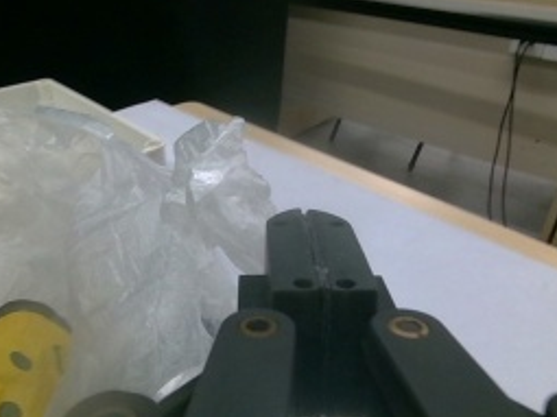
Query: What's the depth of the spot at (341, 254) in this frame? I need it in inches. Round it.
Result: 4
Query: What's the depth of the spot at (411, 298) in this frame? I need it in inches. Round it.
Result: 16
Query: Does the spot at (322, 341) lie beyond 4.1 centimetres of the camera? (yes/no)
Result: Yes
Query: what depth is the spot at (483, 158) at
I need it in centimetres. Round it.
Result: 154
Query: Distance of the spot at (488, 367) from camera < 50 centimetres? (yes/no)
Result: Yes
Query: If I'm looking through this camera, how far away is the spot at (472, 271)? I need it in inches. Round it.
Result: 17
